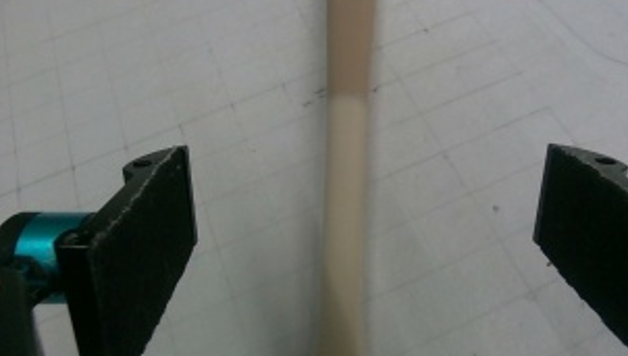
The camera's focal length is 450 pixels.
**Pixel (42, 157) further away than pixel (471, 194)? Yes or no?**
yes

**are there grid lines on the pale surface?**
Yes, faint ones.

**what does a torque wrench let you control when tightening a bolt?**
The tightening torque applied

**please estimate depth for pixel (410, 242)
Reply in plain English.**
The range from the camera to pixel (410, 242) is 163mm.

**How far is pixel (144, 309) from where the picture was taken? Reply in plain English.**
In this image, the depth of pixel (144, 309) is roughly 79mm.

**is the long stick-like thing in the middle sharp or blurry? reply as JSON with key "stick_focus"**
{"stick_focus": "blurry"}

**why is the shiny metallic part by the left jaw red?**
It's not red, it's teal.

**Is the separation between the point @ (348, 113) and the camera under 90mm? Yes or no?**
no

